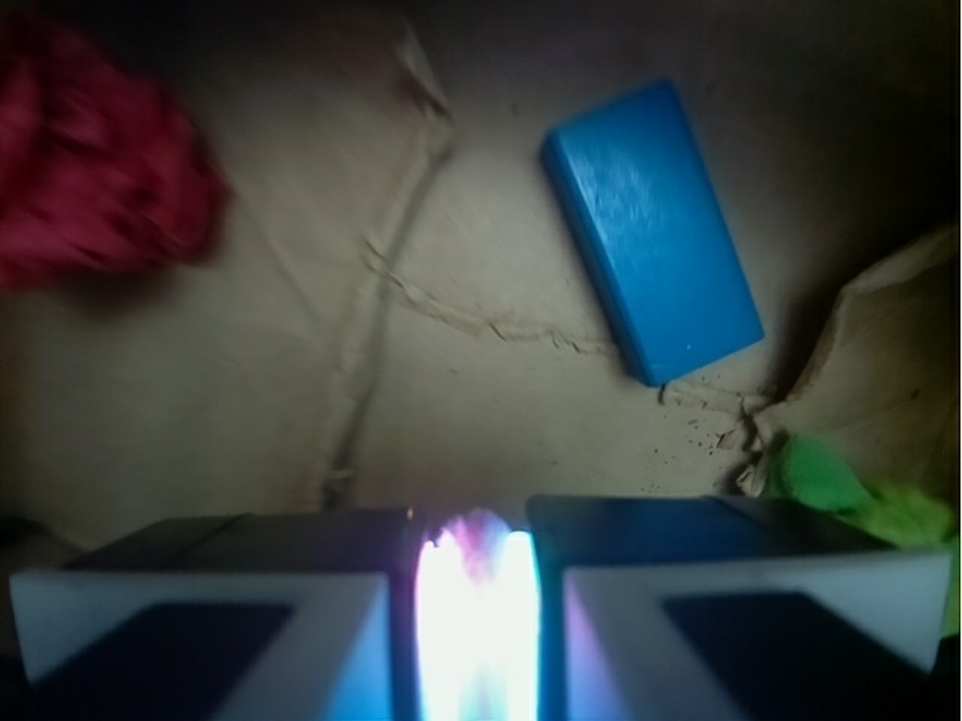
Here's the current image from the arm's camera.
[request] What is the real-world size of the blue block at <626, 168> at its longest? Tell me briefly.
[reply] The object referred to as the blue block at <626, 168> is roughly 56 mm long.
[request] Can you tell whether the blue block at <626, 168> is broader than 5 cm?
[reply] no
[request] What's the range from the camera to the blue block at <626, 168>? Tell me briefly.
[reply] The blue block at <626, 168> sits 96 mm from the camera.
